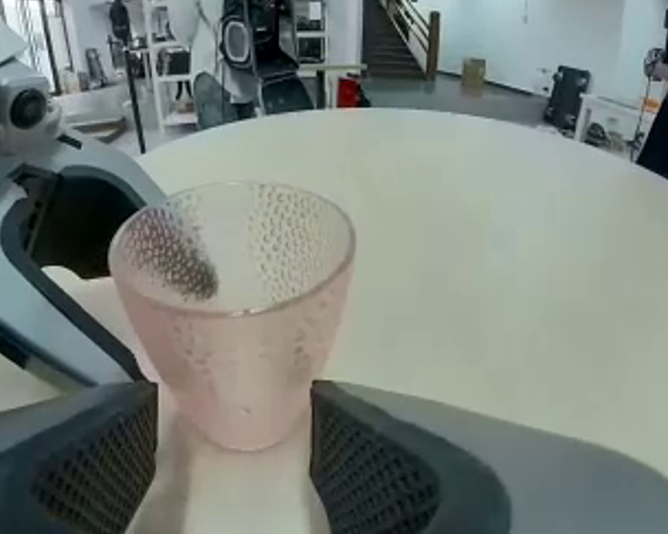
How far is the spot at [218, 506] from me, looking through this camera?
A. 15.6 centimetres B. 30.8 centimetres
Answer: A.
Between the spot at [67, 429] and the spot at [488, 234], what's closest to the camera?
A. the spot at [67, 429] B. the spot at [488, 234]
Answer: A.
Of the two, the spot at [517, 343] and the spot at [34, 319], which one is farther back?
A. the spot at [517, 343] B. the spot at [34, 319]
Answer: A.
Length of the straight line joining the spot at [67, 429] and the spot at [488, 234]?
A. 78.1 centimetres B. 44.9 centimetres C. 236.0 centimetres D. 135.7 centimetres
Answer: B.
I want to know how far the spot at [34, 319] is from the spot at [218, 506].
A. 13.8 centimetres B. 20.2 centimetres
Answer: A.
